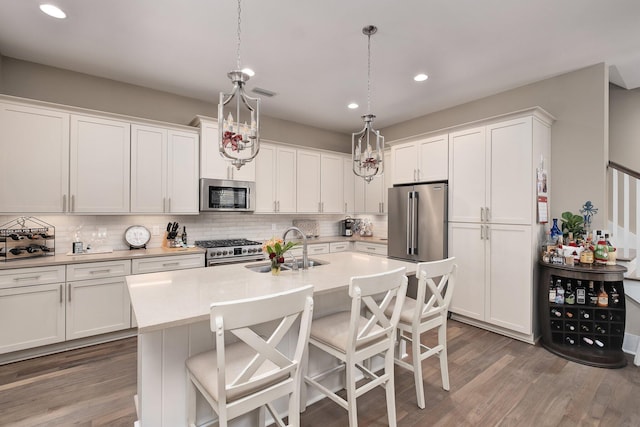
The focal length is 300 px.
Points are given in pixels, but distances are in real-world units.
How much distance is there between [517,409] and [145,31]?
13.5ft

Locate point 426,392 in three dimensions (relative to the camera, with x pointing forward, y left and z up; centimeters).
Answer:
(227, -81, -136)

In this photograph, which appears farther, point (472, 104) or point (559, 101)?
point (472, 104)

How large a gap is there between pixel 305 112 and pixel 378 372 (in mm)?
3683

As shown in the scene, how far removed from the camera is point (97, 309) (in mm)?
2990

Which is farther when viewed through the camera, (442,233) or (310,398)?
(442,233)

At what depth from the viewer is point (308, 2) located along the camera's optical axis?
2.20 m

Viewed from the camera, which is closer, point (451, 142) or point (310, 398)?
point (310, 398)

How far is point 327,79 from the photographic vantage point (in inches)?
137

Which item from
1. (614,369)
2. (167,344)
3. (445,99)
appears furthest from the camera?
(445,99)

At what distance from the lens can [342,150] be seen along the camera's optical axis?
5883mm

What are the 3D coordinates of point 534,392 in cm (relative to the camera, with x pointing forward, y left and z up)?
(227, -163, -136)

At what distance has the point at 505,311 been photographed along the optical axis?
3.27m

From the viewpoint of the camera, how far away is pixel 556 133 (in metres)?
3.37

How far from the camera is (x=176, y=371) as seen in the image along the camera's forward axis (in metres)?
1.60

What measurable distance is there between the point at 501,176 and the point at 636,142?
1.93 metres

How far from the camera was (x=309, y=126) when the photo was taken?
536 centimetres

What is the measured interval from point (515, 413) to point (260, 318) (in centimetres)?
200

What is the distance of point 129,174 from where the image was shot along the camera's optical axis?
3.33 meters

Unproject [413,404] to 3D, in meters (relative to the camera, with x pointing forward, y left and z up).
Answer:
(2.12, -0.67, -1.36)

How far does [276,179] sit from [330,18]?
2517 millimetres

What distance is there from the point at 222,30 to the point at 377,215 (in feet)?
12.8

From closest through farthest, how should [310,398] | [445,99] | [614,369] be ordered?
[310,398], [614,369], [445,99]
